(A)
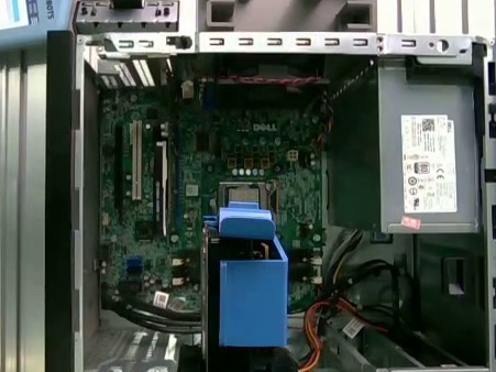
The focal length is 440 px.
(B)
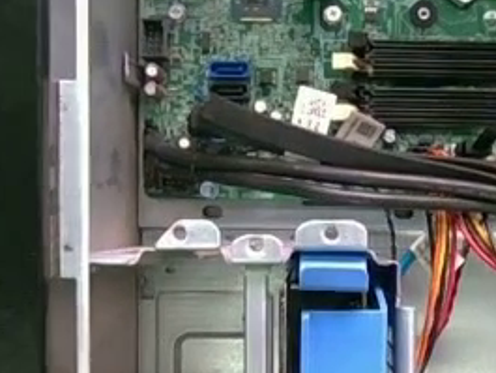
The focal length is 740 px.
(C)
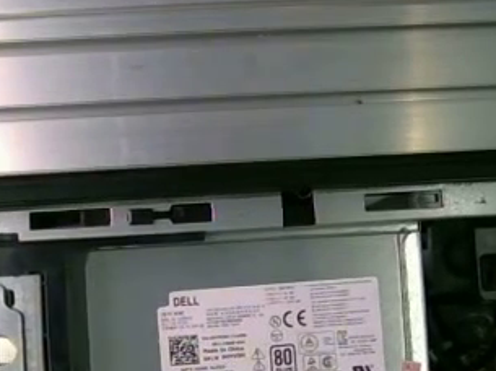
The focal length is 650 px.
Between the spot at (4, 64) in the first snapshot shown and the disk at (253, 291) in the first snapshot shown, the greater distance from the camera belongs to the spot at (4, 64) in the first snapshot shown.
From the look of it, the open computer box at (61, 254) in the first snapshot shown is 30.8 centimetres from the camera.
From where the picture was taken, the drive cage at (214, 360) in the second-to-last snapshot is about 32.9 centimetres away.
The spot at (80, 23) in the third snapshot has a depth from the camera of 39.5 centimetres.
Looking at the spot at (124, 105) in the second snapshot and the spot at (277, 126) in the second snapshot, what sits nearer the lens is the spot at (277, 126) in the second snapshot.
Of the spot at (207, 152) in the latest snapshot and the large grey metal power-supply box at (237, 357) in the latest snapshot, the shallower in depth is the large grey metal power-supply box at (237, 357) in the latest snapshot.
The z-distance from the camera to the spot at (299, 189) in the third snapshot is 21.8 centimetres.
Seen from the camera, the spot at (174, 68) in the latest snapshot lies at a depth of 39.6 centimetres.
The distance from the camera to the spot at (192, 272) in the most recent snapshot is 22.0 centimetres.
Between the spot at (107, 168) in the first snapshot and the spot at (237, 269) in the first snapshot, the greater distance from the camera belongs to the spot at (107, 168) in the first snapshot.
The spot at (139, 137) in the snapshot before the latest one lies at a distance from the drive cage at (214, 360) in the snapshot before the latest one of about 10.3 centimetres.
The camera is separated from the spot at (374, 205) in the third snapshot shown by 22.1 centimetres.
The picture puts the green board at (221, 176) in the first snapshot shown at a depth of 47.9 centimetres.
